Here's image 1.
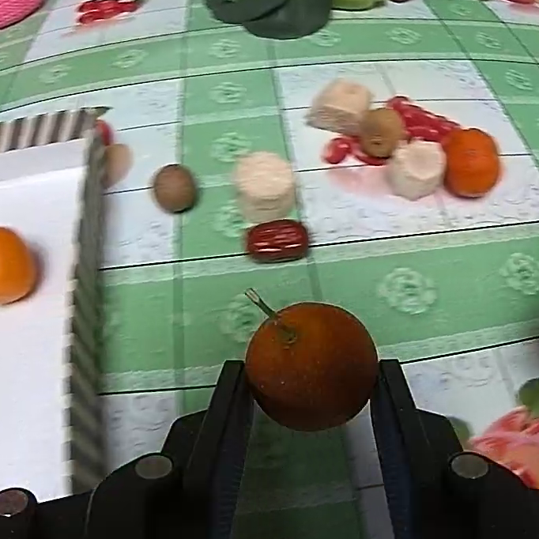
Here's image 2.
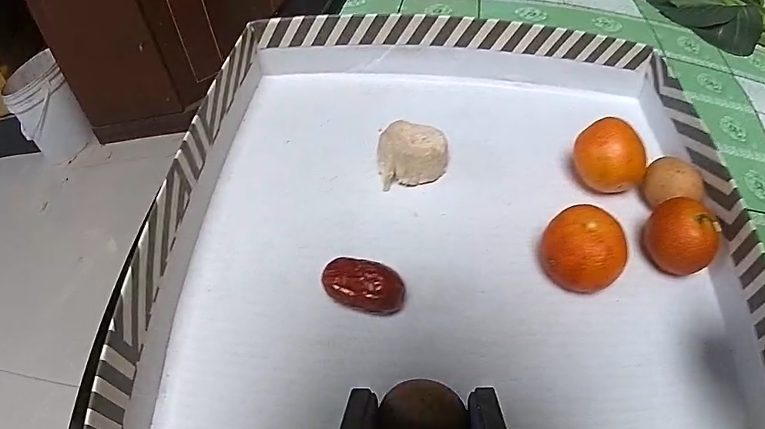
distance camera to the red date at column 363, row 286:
15.7 centimetres
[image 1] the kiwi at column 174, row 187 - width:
2.2 centimetres
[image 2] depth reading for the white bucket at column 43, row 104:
116.4 centimetres
